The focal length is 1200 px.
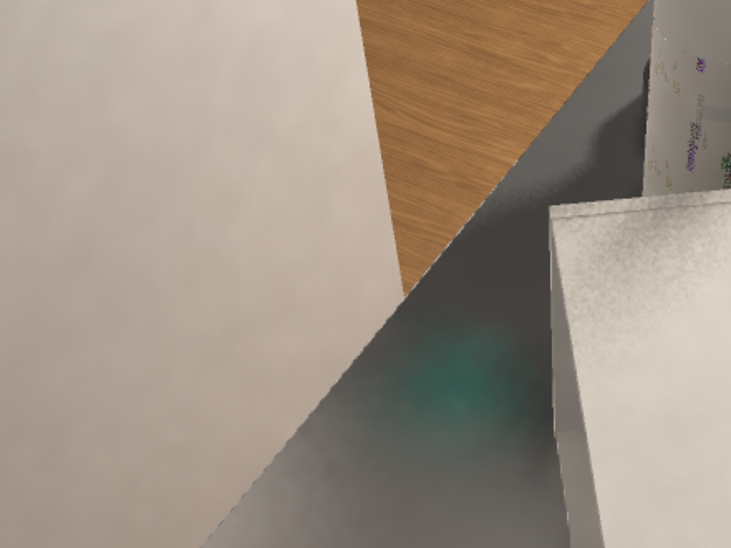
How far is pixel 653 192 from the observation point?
2.352ft

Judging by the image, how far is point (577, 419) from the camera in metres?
0.639

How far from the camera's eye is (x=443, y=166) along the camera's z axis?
2.149 m

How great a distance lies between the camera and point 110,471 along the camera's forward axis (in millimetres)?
1156

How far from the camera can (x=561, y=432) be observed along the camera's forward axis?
2.123 ft

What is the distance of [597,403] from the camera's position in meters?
0.456
